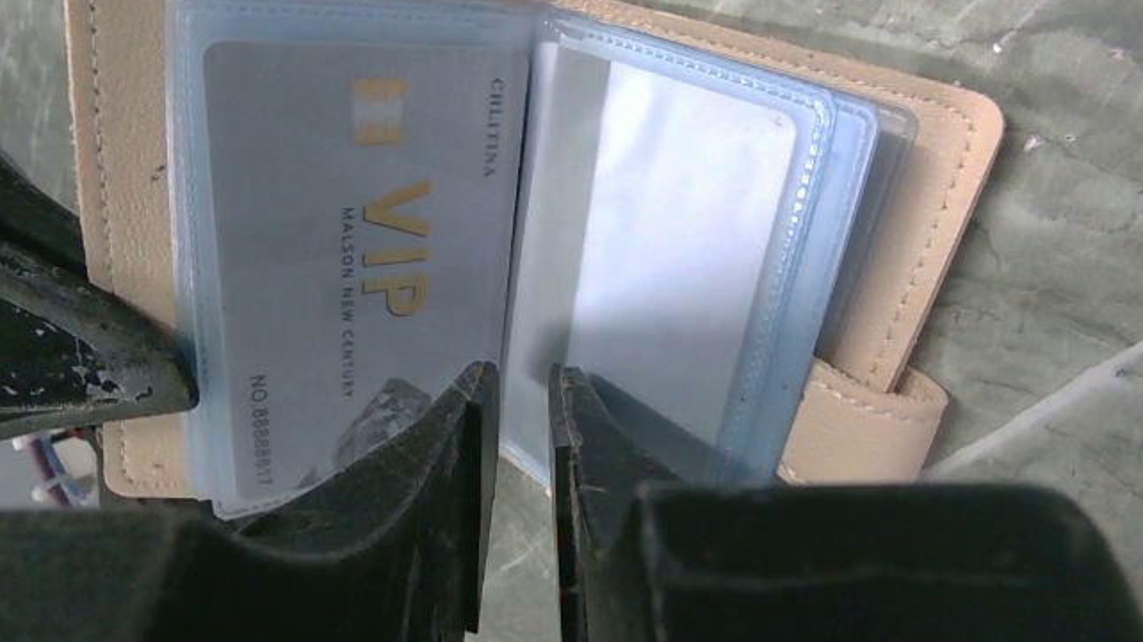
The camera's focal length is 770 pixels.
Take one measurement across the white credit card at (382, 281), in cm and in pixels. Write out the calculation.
Actual span ≈ 5.5 cm
Endpoints: (220, 277), (506, 285)
Apparent span = √((506 - 220)² + (285 - 277)²) = 286 px
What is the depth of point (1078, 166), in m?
0.10
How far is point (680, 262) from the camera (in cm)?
12.7
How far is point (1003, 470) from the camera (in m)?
0.11
